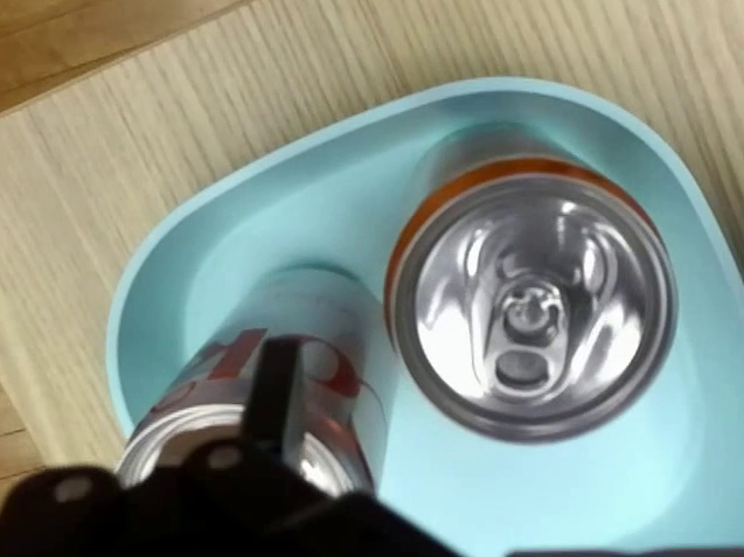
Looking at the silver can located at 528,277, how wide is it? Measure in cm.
5.5 cm wide.
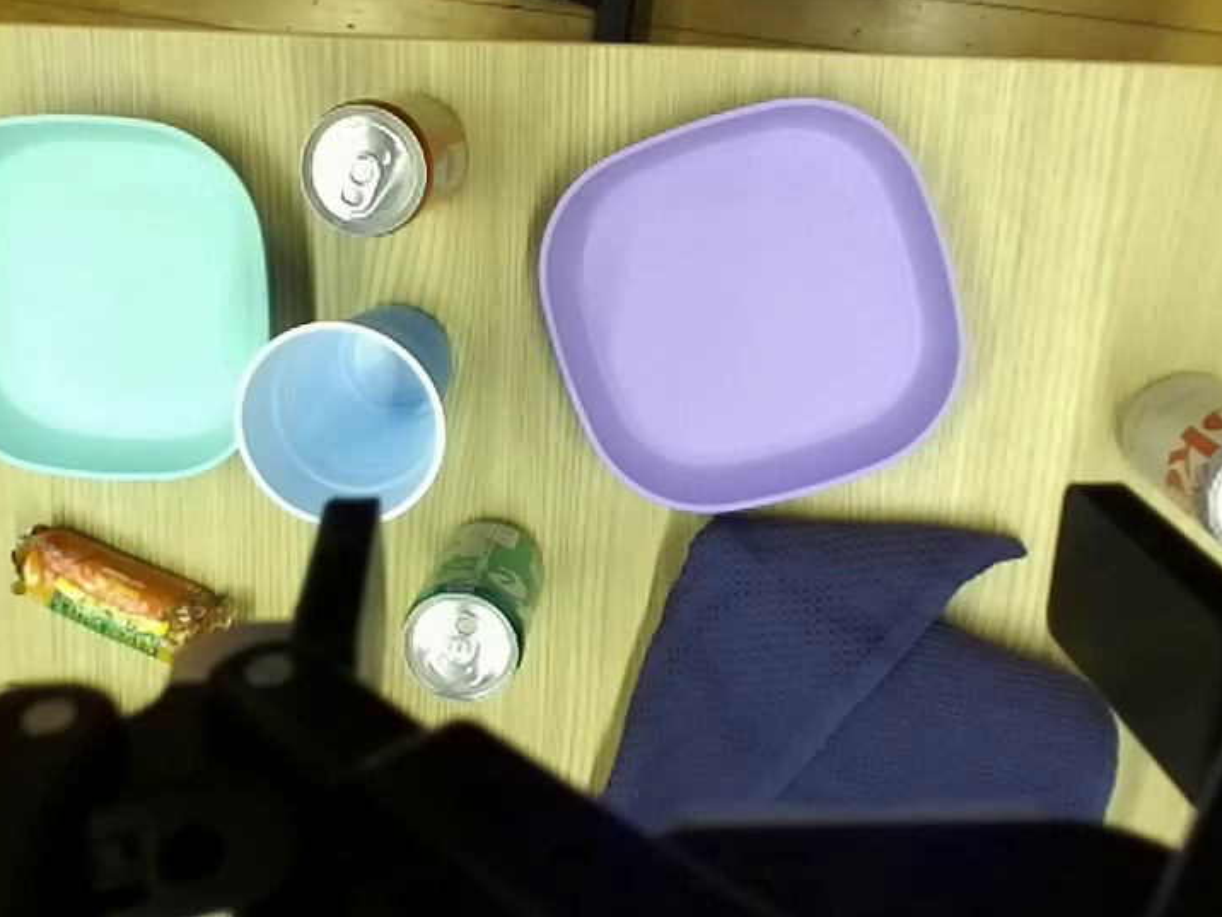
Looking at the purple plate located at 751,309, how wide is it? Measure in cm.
18.5 cm wide.
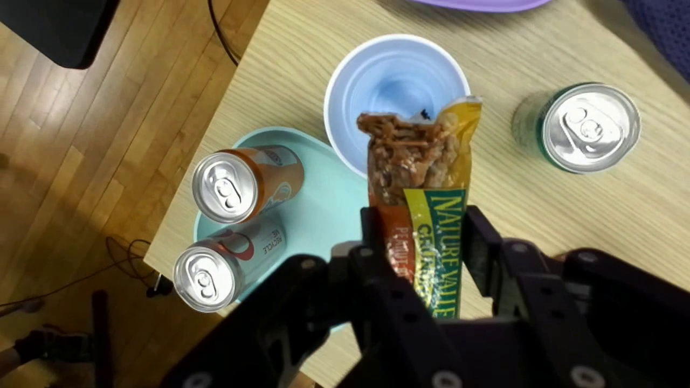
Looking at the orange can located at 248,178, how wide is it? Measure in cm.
5.3 cm wide.
